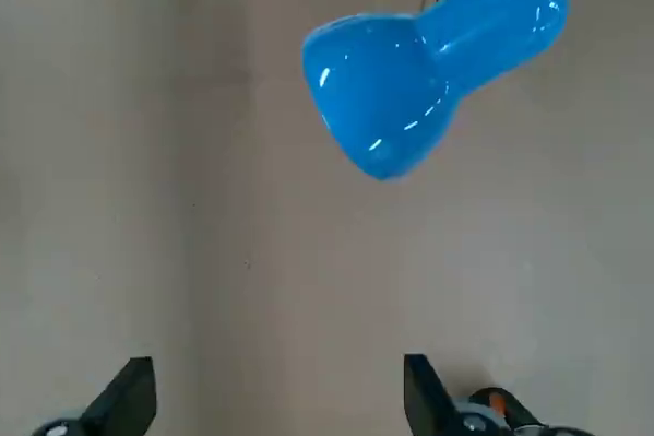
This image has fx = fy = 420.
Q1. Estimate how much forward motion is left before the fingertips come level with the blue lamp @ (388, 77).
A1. Still 8.6 cm.

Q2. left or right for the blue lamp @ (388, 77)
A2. Right, that's it.

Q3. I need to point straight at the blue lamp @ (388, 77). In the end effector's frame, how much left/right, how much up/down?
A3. Go 5.2 cm to the right and 11.7 cm up.

